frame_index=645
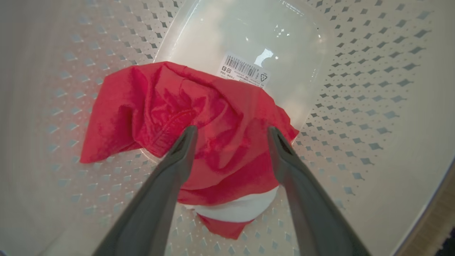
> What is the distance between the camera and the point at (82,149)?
5.0 inches
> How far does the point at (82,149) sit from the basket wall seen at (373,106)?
9.5 inches
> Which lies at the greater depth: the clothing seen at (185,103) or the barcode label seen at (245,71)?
the barcode label
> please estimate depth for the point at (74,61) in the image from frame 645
4.1 inches
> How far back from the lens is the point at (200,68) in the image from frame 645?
8.3 inches
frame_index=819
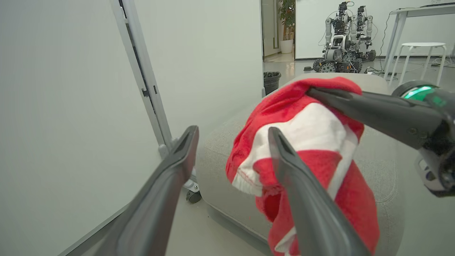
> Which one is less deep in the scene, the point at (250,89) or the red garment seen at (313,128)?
the red garment seen at (313,128)
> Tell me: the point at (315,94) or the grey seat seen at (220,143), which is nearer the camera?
the point at (315,94)
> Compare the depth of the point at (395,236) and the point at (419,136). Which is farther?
the point at (395,236)
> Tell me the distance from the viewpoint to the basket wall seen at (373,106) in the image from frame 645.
5.9 inches
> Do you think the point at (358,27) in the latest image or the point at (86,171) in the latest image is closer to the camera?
the point at (86,171) in the latest image
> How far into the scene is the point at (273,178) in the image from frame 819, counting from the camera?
3.6 inches
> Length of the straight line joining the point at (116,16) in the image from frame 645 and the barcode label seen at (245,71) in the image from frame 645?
5.5 inches
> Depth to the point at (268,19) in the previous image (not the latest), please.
8.2 inches
